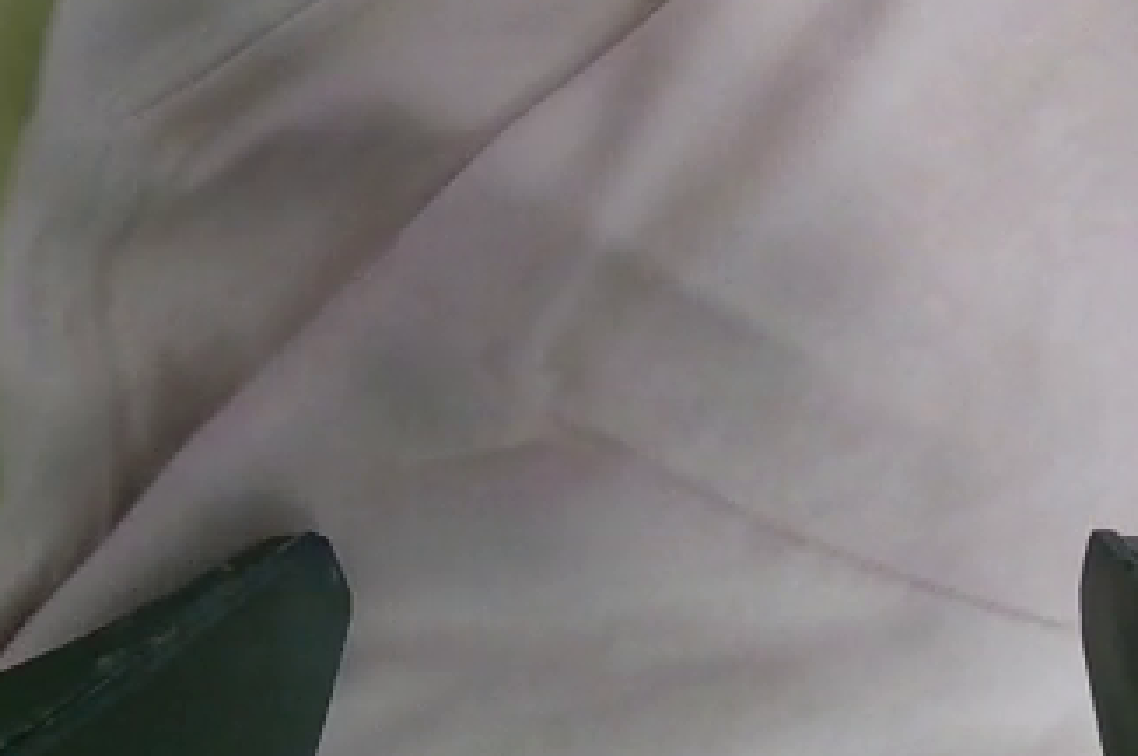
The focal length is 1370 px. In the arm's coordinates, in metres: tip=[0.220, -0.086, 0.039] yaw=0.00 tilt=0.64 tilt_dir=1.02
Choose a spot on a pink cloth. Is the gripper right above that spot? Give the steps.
Pink cloth: at (835, 82)
Spot straight below the gripper: (631, 465)
Gap right in the image ≈ 0.027 m
Gap up in the image ≈ 0.047 m
Image right, in the arm's axes = (cos(yaw), sin(yaw)) = (cos(0.00), sin(0.00)) = (1.000, 0.000)
Image up, in the arm's axes = (-sin(yaw), cos(yaw)) = (0.000, 1.000)
Move = gap right × image right + gap up × image up = 0.027 × (1.000, 0.000) + 0.047 × (0.000, 1.000) = (0.027, 0.047) m
Target = tip + move = (0.220, -0.086) + (0.027, 0.047) = (0.247, -0.039) m
Length of the move = √(0.027² + 0.047²) = 0.054 m
Lined up (within 0.02 m)? 0.054 ≥ 0.02, so no
